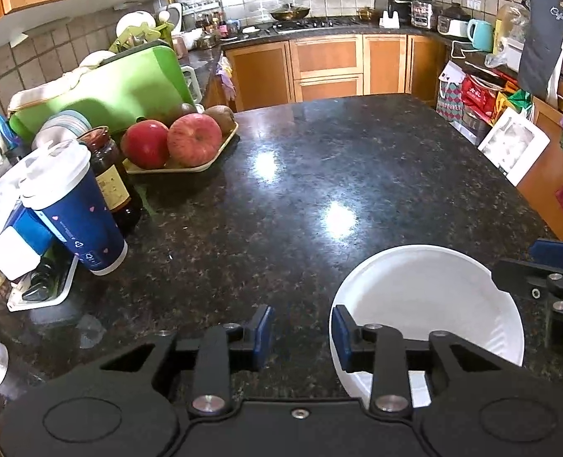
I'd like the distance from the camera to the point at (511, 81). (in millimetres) Looks like 1306 millimetres.
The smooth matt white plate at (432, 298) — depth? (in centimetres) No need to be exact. 20 centimetres from the camera.
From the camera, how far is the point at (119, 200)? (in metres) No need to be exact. The point at (119, 200) sits about 0.36 metres away.
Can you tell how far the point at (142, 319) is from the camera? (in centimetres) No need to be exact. Its depth is about 28 centimetres.
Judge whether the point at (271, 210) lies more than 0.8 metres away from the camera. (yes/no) no
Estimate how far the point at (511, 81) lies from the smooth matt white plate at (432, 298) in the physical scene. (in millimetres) That's roughly 1902 millimetres.
